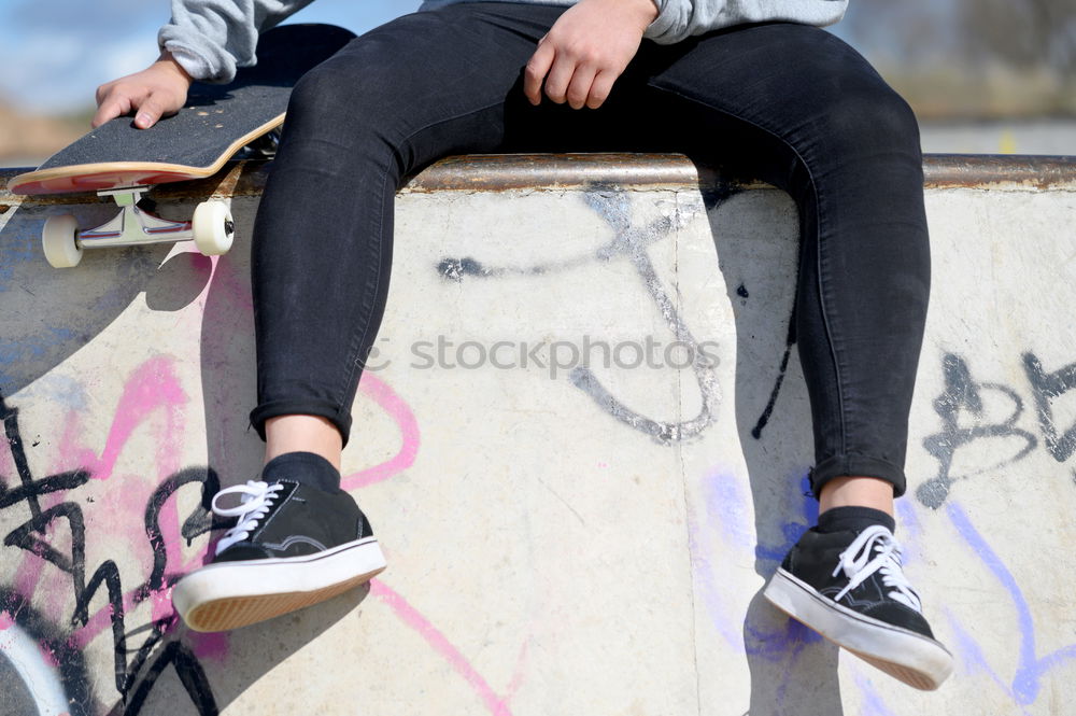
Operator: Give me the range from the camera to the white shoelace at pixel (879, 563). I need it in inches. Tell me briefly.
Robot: Somewhere near 41.6 inches.
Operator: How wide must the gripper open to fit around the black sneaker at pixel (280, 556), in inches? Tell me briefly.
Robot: Probably around 4.8 inches.
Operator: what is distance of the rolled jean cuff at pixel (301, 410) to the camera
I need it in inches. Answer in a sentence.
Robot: That's 43.0 inches.
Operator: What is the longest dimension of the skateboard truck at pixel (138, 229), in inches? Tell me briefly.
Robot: Roughly 8.9 inches.
